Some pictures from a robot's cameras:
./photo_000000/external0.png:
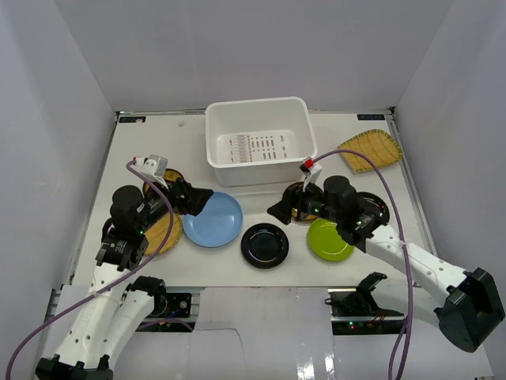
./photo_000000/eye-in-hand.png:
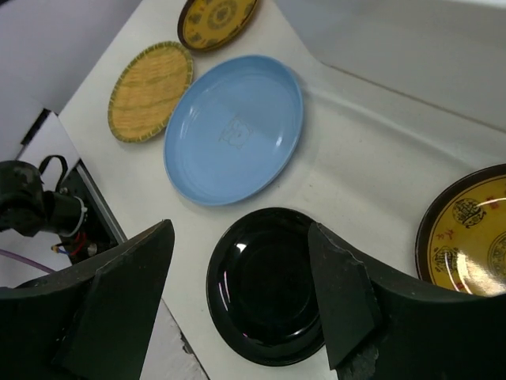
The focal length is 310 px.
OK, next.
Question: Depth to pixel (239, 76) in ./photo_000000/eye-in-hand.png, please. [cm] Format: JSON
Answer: {"estimate_cm": 42.3}

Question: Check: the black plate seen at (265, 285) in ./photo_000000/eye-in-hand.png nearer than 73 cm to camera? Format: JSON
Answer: {"estimate": true}

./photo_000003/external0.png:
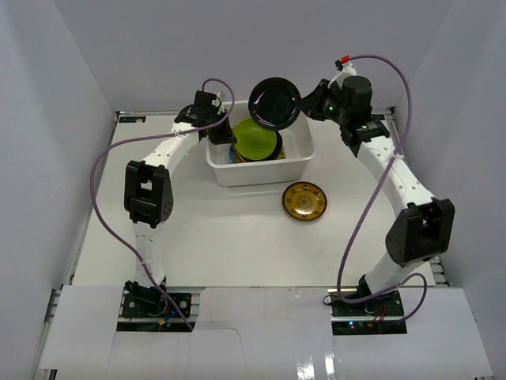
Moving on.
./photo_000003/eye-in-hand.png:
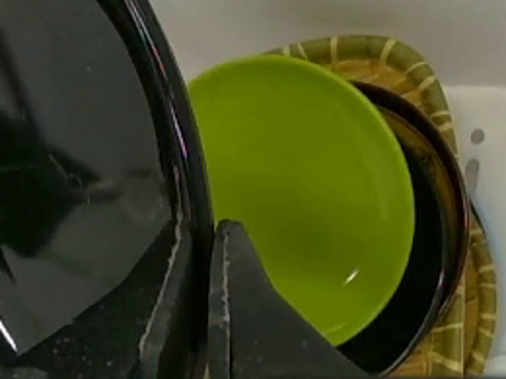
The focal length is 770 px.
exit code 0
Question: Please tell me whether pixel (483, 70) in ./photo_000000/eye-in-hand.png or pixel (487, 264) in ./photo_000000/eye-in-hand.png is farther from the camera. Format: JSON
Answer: {"estimate": "pixel (487, 264) in ./photo_000000/eye-in-hand.png"}

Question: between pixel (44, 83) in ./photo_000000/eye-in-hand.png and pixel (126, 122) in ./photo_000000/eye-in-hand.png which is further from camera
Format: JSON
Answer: {"estimate": "pixel (44, 83) in ./photo_000000/eye-in-hand.png"}

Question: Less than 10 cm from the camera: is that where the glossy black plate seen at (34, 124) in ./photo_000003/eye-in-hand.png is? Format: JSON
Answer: {"estimate": false}

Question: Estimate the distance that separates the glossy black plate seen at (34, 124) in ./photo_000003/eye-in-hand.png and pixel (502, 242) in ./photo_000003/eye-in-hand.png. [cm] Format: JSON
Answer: {"estimate_cm": 28.7}

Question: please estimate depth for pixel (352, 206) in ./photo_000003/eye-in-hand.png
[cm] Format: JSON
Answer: {"estimate_cm": 36.8}

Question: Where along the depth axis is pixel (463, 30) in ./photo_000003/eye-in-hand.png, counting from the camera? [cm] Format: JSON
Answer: {"estimate_cm": 38.7}

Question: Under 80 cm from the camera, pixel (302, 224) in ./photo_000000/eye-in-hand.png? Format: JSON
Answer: {"estimate": true}

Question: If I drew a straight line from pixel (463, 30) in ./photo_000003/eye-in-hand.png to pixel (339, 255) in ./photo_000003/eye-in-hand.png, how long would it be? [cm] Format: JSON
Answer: {"estimate_cm": 13.2}

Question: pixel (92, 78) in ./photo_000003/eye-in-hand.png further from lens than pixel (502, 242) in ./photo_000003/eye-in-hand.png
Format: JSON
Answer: {"estimate": false}

